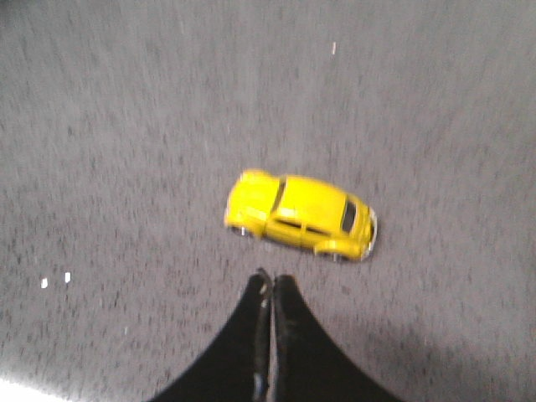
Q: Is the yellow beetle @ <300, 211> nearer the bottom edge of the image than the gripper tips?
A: no
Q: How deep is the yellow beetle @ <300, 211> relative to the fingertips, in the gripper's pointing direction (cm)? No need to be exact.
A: 15 cm
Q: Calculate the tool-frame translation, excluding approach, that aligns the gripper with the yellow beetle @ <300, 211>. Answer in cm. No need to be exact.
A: 2 cm to the right, 4 cm down
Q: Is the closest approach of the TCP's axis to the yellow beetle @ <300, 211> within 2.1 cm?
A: no
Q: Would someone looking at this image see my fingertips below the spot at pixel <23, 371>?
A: no
